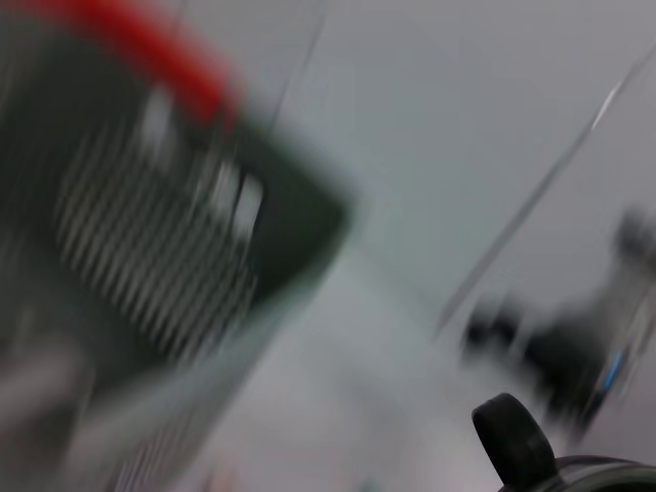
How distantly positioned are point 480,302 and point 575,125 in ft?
0.944

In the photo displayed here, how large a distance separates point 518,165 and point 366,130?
9.04 inches

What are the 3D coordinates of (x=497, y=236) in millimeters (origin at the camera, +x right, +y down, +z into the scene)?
(261, -21, 932)

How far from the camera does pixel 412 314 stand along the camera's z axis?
2.900 feet

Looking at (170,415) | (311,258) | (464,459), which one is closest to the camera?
(170,415)

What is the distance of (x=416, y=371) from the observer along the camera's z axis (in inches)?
29.29

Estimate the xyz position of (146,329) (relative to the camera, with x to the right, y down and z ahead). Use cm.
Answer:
(-13.2, 5.9, 47.0)

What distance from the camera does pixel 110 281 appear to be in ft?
1.561

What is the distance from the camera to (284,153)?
421 millimetres

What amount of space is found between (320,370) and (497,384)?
13.63 inches

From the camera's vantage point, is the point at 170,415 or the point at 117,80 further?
the point at 117,80

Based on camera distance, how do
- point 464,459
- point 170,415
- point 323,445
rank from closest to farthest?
point 170,415 → point 323,445 → point 464,459

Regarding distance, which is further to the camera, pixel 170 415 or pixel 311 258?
pixel 311 258

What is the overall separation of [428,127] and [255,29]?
11.75 inches

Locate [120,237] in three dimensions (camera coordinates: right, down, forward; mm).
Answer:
(-150, -10, 469)

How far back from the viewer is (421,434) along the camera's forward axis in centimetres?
63.5

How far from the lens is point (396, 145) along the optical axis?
3.122ft

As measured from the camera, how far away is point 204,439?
0.449 meters

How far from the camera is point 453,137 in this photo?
3.040ft

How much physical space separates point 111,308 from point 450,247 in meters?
0.597

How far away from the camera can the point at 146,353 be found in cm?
46.7

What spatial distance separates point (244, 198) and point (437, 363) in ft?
1.472
